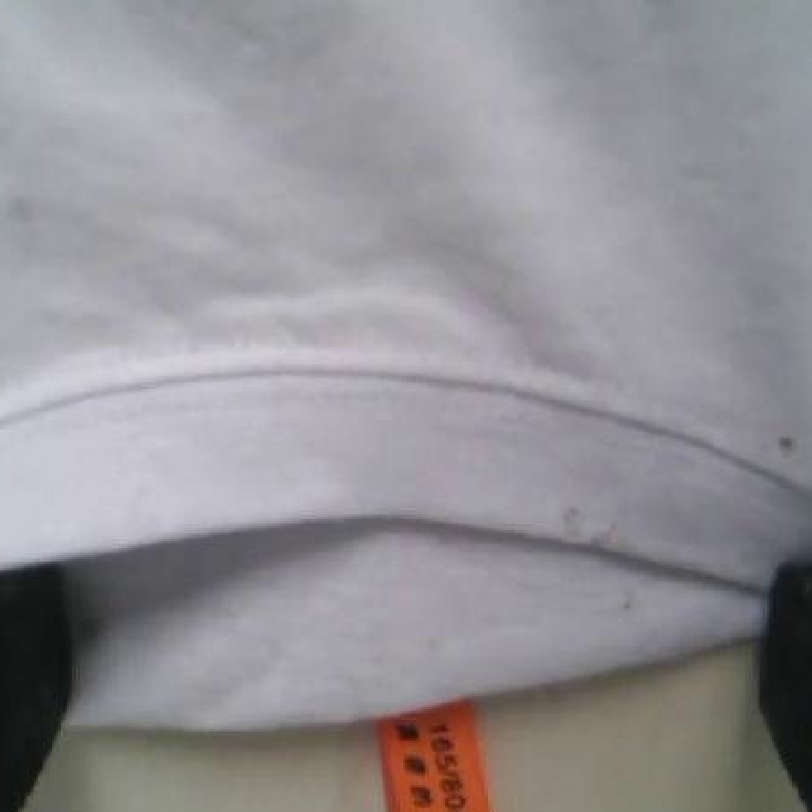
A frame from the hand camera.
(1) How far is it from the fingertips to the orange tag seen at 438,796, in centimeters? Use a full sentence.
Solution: Distance from the claw tips to the orange tag seen at 438,796 is estimated at 2.2 cm.
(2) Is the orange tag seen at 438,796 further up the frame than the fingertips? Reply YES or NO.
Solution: NO.
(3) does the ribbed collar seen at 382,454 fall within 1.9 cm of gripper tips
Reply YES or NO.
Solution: NO
